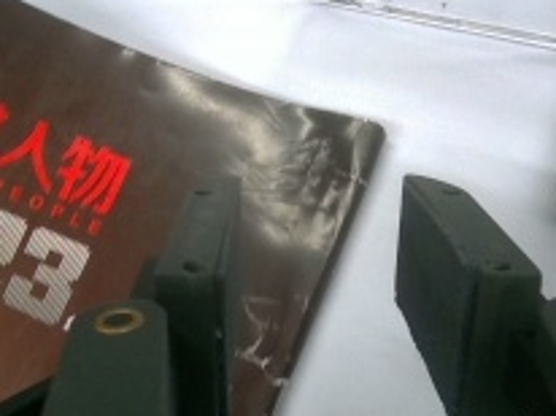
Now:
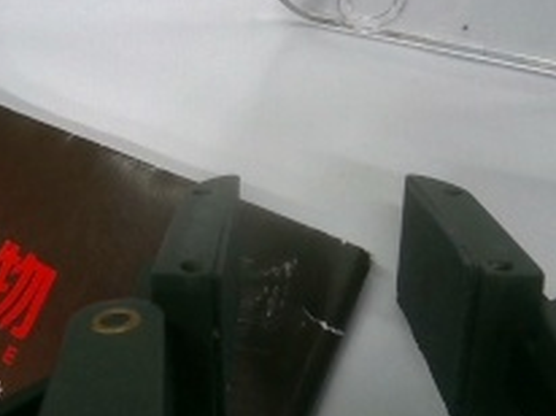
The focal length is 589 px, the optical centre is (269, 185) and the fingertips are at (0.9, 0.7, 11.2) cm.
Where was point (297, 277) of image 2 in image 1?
[329, 151]
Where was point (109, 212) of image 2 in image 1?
[173, 113]
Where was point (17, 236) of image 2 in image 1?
[87, 132]
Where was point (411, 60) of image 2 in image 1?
[404, 30]
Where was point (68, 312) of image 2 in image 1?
[146, 192]
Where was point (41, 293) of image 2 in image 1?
[118, 177]
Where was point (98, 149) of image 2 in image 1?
[155, 62]
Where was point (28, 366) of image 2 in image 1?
[111, 234]
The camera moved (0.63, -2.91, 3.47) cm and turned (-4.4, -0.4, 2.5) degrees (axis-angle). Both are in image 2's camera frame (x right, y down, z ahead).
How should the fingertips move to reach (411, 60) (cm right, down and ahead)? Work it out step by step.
Match in image 1: (404, 30)
Lens distortion: small
Without the rotation = (404, 30) rotated by (4.4, 0.4, -2.5) degrees = (404, -26)
Parallax in y = -26 − 60 = -86 px
Pixels from centre = -26 − 185 = -211 px
Depth = (focal length × move down − pixels from centre × move ahead) / parallax = (589 × (-2.91) − (-211) × 3.47) / (-86) = (-1713.99 − (-732.17)) / (-86) = -981.82 / (-86) = 11.4 cm
Right of the camera = (x − centre x) × depth / focal length = (411 − 269) × 11.4 / 589 = 2.7 cm
Down from the camera = (y − centre y) × depth / focal length = (60 − 185) × 11.4 / 589 = -2.4 cm
From the fingertips = (right, down, depth) − fingertips = (2.7, -2.4, 11.4) − (0.9, 0.7, 11.2) = (1.8, -3.1, 0.2) cm
If I closed now, would that point be between the fingertips? no
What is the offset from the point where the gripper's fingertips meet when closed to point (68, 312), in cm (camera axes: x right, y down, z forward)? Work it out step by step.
Match in image 1: (146, 192)
Lens distortion: small
Without the rotation = (146, 192) rotated by (4.4, 0.4, -2.5) degrees = (150, 152)
Parallax in y = 152 − 312 = -160 px
Pixels from centre = 152 − 185 = -33 px
Depth = (focal length × move down − pixels from centre × move ahead) / parallax = (589 × (-2.91) − (-33) × 3.47) / (-160) = (-1713.99 − (-114.51)) / (-160) = -1599.48 / (-160) = 10.0 cm
Right of the camera = (x − centre x) × depth / focal length = (68 − 269) × 10.0 / 589 = -3.4 cm
Down from the camera = (y − centre y) × depth / focal length = (312 − 185) × 10.0 / 589 = 2.2 cm
From the fingertips = (right, down, depth) − fingertips = (-3.4, 2.2, 10.0) − (0.9, 0.7, 11.2) = (-4.3, 1.5, -1.2) cm
If I closed now, would that point be between the fingertips? maybe
